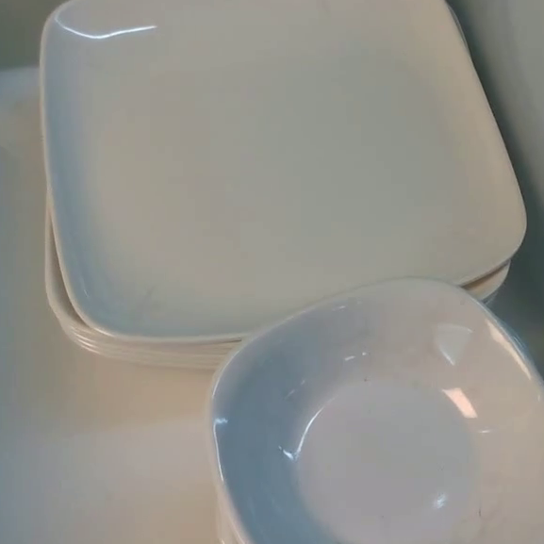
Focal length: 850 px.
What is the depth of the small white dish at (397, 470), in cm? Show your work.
Physical size ≈ 12.7 cm
Opposite edges: (238, 536), (541, 379)
Size in pixels = √((541 - 238)² + (536 - 379)²) = 341 px
Depth = focal length · physical size / size in pixels = 850 · 12.7 / 341 = 31.7 cm
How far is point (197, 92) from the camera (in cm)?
47.5
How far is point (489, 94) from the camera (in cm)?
51.0
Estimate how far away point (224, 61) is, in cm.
48.6
